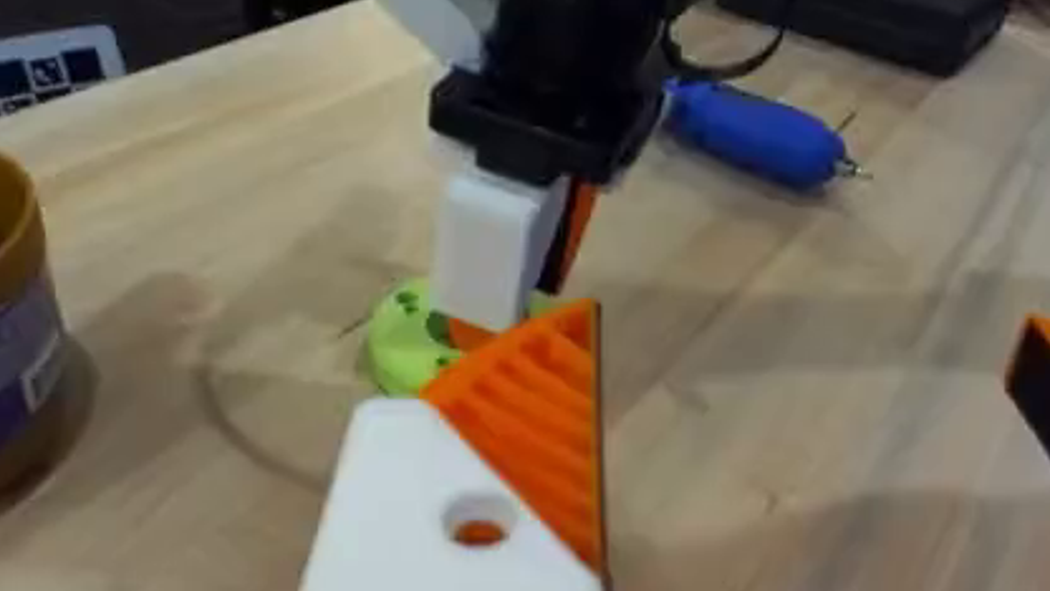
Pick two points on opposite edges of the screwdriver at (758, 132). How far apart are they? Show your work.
Physical span ≈ 4.6 cm
Edge pixels: (745, 171), (770, 102)
Span in pixels = √((770 - 745)² + (171 - 102)²) = 73 px
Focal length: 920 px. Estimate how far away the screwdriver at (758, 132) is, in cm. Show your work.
Distance = focal length · physical span / span in pixels = 920 · 4.6 / 73 = 58.0 cm
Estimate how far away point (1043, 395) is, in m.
0.181
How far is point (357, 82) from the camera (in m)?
0.667
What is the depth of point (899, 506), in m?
0.381
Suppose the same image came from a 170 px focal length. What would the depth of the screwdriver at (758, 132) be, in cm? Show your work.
Distance = focal length · physical span / span in pixels = 170 · 4.6 / 73 = 10.7 cm
